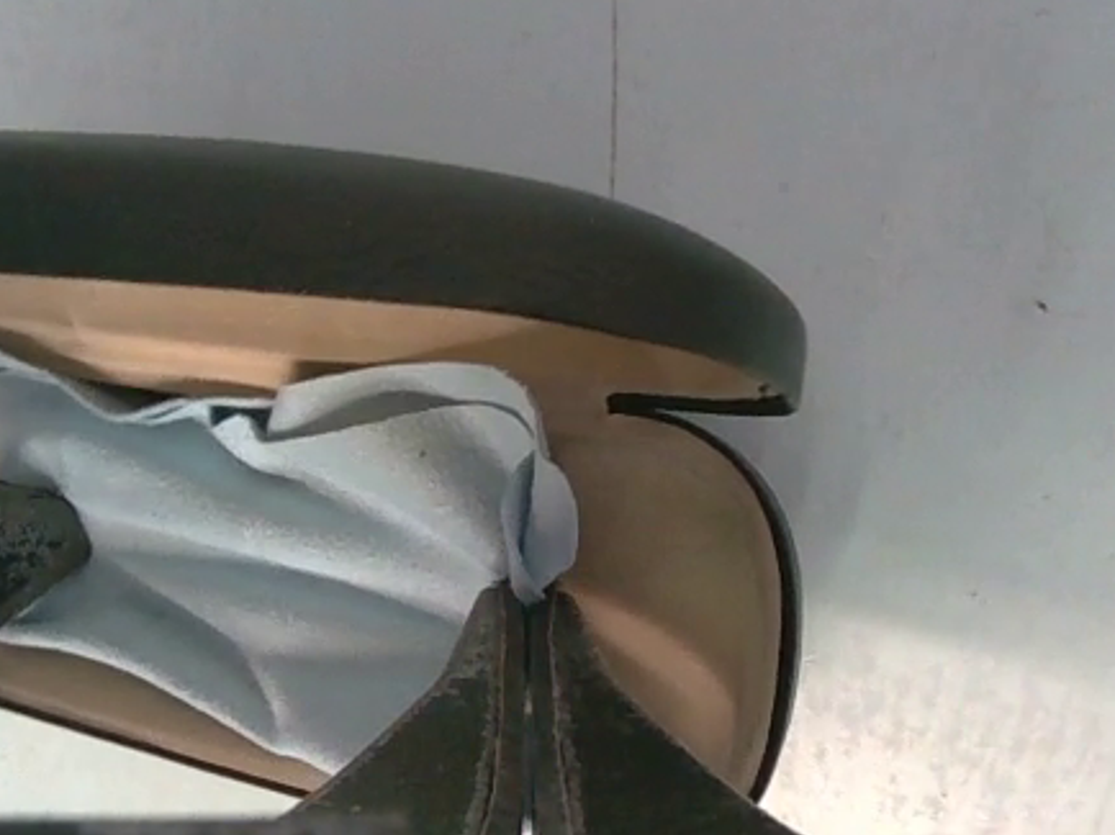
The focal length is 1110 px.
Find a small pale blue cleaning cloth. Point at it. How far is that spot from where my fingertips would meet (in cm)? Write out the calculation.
Where the fingertips would meet: at (529, 617), depth ≈ 14.9 cm
Small pale blue cleaning cloth: at (309, 517), depth ≈ 16.0 cm
Ahead = object depth - fingertip depth = 16.0 - 14.9 = 1.1 cm
Right of the fingertips ≈ -3.2 cm
Down from the fingertips ≈ -1.3 cm
Total distance = √(ahead² + right² + down²) = √(1.1² + (-3.2)² + (-1.3)²) = 3.6 cm
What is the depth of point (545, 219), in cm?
9.5
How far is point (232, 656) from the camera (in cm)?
17.4
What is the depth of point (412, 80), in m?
0.154
